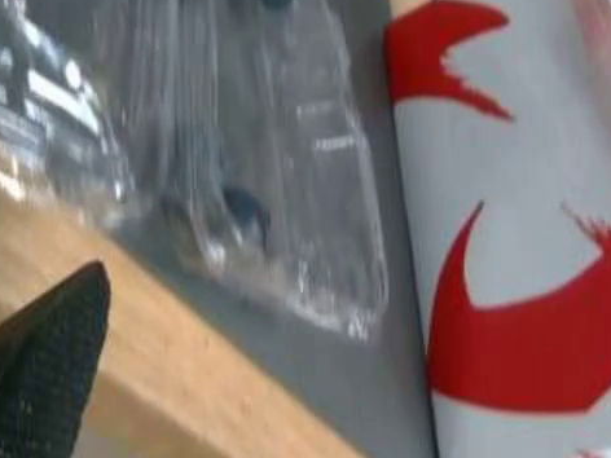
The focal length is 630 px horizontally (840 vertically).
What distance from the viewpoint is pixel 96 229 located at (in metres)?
0.154

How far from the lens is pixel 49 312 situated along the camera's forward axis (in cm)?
9.7

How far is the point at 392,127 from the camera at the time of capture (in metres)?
0.464

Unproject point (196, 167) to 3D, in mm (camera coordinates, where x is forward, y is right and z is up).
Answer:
(195, -33, 14)

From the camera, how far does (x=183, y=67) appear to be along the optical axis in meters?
0.203

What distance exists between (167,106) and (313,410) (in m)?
0.101

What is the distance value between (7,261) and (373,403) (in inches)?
7.69

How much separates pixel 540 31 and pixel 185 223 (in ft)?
1.046

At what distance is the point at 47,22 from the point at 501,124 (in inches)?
12.37

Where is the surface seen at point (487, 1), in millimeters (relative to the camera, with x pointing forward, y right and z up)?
(457, 134, 126)

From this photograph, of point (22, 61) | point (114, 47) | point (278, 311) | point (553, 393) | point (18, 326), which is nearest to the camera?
point (18, 326)

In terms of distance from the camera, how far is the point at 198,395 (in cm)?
17.6

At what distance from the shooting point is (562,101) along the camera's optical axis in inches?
15.19

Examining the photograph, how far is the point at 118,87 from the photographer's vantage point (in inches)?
6.77

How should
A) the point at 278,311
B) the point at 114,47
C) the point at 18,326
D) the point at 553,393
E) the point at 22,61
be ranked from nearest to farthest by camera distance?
the point at 18,326 → the point at 22,61 → the point at 114,47 → the point at 278,311 → the point at 553,393

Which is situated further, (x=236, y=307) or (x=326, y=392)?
(x=326, y=392)

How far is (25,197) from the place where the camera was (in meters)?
0.136

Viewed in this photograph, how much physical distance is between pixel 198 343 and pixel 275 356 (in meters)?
0.044

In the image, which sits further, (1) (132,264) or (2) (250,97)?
(2) (250,97)

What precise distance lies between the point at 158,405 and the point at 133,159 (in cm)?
5.0

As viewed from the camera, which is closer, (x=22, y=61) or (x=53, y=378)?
(x=53, y=378)

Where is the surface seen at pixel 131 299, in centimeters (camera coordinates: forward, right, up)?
(16.0, -4.4, -1.3)

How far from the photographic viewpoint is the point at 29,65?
0.476 ft
